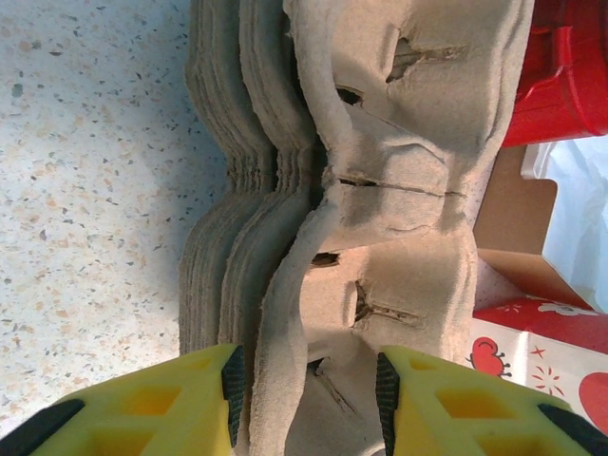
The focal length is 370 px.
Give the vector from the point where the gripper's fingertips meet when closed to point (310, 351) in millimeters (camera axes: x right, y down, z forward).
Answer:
(1, 18, 61)

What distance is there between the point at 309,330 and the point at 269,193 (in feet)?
0.215

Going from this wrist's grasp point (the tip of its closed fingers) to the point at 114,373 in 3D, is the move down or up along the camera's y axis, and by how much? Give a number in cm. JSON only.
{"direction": "down", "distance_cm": 3.2}

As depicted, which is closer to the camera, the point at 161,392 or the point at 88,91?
the point at 161,392

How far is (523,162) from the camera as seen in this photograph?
0.297 m

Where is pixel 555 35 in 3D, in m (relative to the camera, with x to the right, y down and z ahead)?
(0.125, -0.095, 0.181)

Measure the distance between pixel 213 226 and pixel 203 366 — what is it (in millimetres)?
58

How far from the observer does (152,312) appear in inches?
6.85

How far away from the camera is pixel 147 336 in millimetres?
173

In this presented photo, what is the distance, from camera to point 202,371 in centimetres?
7.4

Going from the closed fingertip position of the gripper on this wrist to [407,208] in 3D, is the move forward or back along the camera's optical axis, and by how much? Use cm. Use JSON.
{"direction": "forward", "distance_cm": 2.5}

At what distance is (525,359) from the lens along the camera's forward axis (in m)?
0.264

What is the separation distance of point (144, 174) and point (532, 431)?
166mm

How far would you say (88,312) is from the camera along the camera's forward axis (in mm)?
160

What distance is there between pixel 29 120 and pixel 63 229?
0.045 metres

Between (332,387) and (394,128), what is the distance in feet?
0.340

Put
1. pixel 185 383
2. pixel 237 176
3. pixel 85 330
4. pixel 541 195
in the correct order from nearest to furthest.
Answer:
pixel 185 383 → pixel 237 176 → pixel 85 330 → pixel 541 195

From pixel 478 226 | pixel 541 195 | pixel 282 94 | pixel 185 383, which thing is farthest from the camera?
pixel 478 226

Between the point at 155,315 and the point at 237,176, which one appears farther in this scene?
the point at 155,315

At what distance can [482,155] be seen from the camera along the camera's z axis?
13.7cm

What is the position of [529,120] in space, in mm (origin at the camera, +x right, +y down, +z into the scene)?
(132, -63, 214)

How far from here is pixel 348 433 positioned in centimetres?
13.2

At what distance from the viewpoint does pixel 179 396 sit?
2.61 inches

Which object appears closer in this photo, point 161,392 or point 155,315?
point 161,392

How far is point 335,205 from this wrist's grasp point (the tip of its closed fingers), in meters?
0.042

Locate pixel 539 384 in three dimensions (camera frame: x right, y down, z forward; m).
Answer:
(0.165, 0.110, 0.257)

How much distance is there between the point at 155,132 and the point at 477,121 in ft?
0.453
